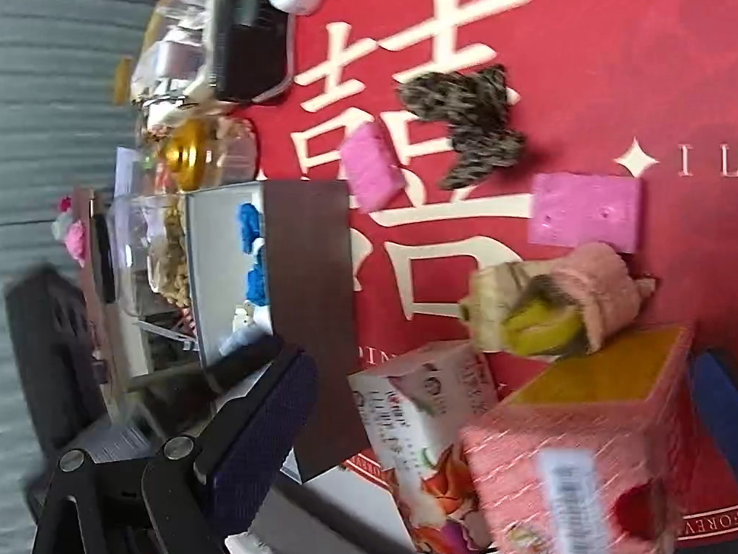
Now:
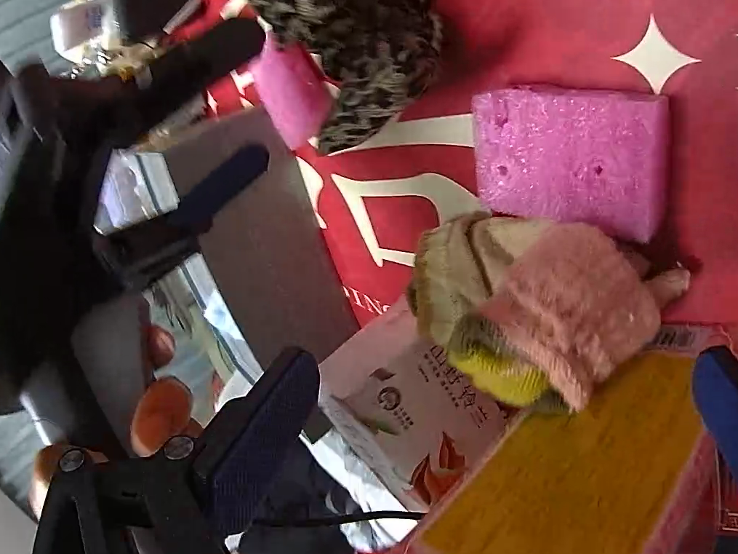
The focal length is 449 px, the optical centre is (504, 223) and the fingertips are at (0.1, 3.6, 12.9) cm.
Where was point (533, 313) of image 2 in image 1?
[572, 275]
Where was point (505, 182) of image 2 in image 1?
[548, 224]
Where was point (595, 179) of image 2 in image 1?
[602, 220]
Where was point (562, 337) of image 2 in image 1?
[590, 286]
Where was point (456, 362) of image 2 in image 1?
[510, 330]
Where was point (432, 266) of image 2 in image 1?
[485, 286]
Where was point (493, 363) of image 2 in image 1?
[545, 309]
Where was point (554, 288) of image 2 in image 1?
[584, 262]
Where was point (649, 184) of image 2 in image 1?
[633, 221]
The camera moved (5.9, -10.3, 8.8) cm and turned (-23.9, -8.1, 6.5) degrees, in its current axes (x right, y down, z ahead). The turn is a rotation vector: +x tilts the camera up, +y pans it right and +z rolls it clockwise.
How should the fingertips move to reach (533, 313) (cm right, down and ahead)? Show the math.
Match in image 1: (572, 275)
Lens distortion: small
Without the rotation = (572, 275) rotated by (23.9, 8.1, -6.5) degrees = (639, 69)
Parallax in y = 69 − 313 = -244 px
Pixels from centre = 69 − 223 = -154 px
Depth = (focal length × move down − pixels from centre × move ahead) / parallax = (449 × (-10.3) − (-154) × 8.8) / (-244) = (-4624.7 − (-1355.2)) / (-244) = -3269.5 / (-244) = 13.4 cm
Right of the camera = (x − centre x) × depth / focal length = (533 − 504) × 13.4 / 449 = 0.9 cm
Down from the camera = (y − centre y) × depth / focal length = (313 − 223) × 13.4 / 449 = 2.7 cm
Offset = (right, down, depth) − fingertips = (0.9, 2.7, 13.4) − (0.1, 3.6, 12.9) = (0.8, -0.9, 0.5) cm
Between the fingers? maybe
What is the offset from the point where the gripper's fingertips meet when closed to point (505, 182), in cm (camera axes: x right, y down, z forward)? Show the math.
Match in image 1: (548, 224)
Lens distortion: small
Without the rotation = (548, 224) rotated by (23.9, 8.1, -6.5) degrees = (610, 13)
Parallax in y = 13 − 182 = -169 px
Pixels from centre = 13 − 223 = -210 px
Depth = (focal length × move down − pixels from centre × move ahead) / parallax = (449 × (-10.3) − (-210) × 8.8) / (-169) = (-4624.7 − (-1848)) / (-169) = -2776.7 / (-169) = 16.4 cm
Right of the camera = (x − centre x) × depth / focal length = (505 − 504) × 16.4 / 449 = 0.0 cm
Down from the camera = (y − centre y) × depth / focal length = (182 − 223) × 16.4 / 449 = -1.5 cm
Offset = (right, down, depth) − fingertips = (0.0, -1.5, 16.4) − (0.1, 3.6, 12.9) = (-0.1, -5.1, 3.5) cm
Between the fingers? no
